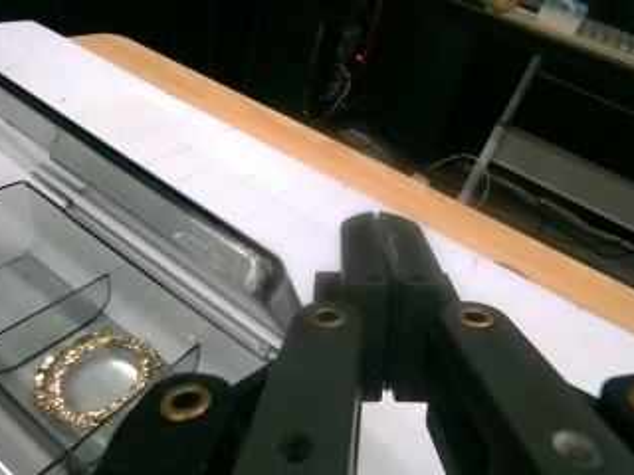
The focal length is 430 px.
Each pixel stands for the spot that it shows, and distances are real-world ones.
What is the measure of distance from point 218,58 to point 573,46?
99.1 cm

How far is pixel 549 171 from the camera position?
143.1cm

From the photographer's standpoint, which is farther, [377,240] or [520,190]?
[520,190]

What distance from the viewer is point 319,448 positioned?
4.8cm

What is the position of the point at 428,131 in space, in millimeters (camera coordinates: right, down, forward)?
(418, -394, 1579)

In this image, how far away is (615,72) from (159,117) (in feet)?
2.802

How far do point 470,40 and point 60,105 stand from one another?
4.375 feet

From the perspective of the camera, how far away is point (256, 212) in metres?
0.309

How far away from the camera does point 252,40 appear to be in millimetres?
1356

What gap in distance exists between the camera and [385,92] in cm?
178.9

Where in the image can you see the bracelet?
[96,377]

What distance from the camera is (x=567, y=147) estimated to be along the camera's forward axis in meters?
1.368

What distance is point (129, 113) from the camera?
0.375 meters

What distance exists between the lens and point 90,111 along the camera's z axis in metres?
0.364

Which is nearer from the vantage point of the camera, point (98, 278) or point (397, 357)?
point (397, 357)

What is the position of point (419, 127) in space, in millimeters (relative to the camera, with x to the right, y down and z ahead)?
(391, -419, 1621)

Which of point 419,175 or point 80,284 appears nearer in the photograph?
point 80,284

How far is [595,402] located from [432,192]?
376mm

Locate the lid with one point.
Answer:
[169, 238]
